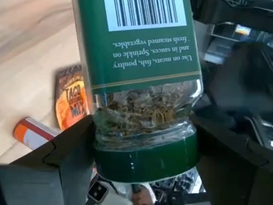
**Question:** For alignment with the green-label spice jar seen at (142, 66), what lateral step should the arm take?
**Answer:** left 3mm

**Question:** What's the camera's distance to the green-label spice jar seen at (142, 66)?
**Answer:** 78mm

